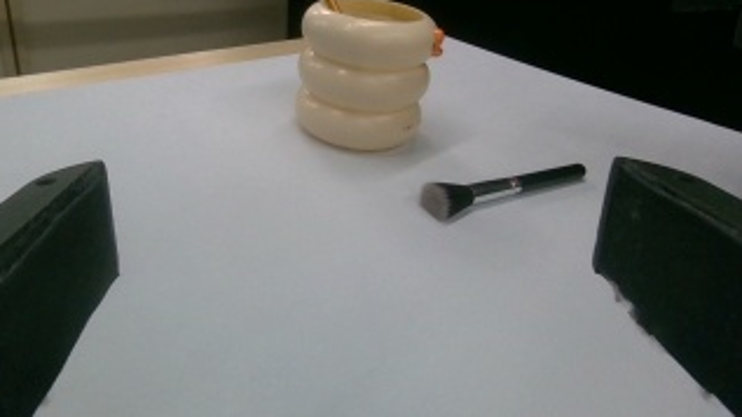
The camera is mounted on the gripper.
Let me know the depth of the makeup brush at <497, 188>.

~34.0 centimeters

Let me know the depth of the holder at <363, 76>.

~35.9 centimeters

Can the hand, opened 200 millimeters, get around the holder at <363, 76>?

yes

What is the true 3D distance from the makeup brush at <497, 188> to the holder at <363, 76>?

~11.9 centimeters

